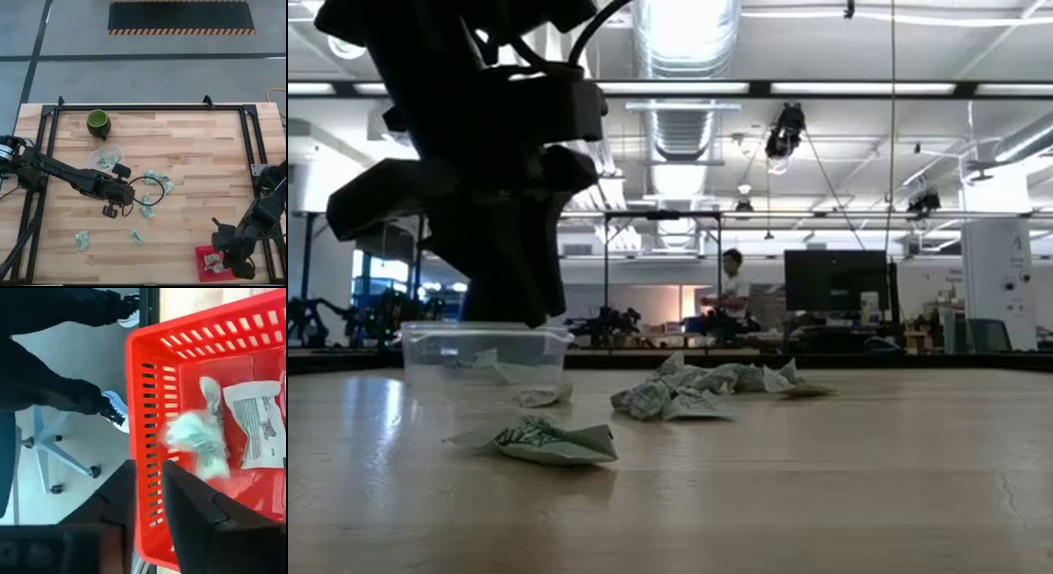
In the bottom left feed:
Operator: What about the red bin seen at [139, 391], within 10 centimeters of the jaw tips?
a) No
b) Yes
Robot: b
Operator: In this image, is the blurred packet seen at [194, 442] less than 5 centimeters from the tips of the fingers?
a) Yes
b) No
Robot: b
